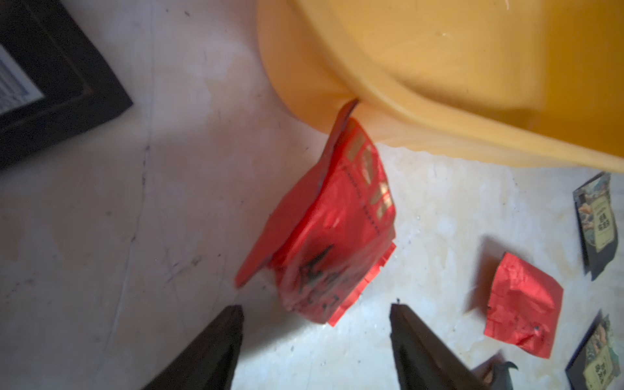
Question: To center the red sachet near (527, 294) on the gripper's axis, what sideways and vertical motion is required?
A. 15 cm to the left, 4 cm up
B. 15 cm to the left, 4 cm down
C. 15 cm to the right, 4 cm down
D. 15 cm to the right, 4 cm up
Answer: C. 15 cm to the right, 4 cm down

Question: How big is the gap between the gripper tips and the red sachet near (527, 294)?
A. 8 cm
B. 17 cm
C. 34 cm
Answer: B. 17 cm

